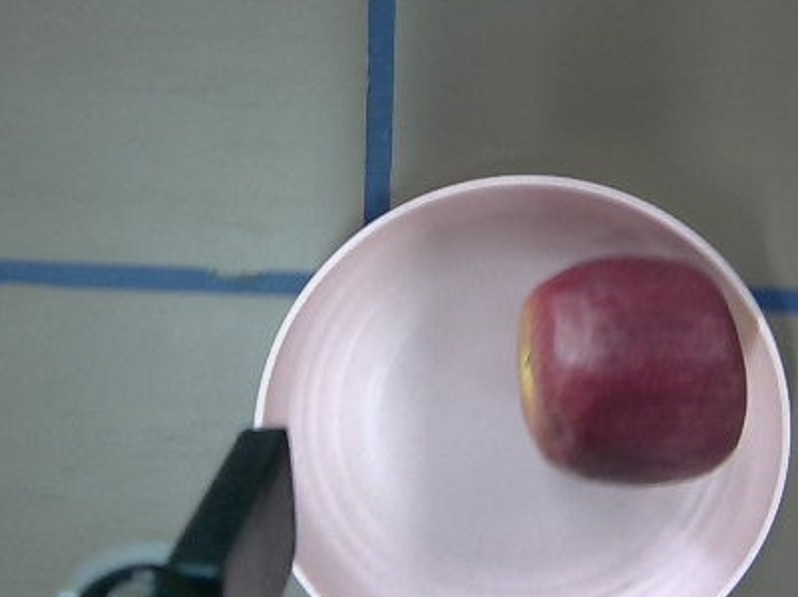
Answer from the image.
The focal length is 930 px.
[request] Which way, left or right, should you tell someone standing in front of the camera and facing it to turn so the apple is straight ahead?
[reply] left
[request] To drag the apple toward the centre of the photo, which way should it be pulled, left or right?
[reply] left
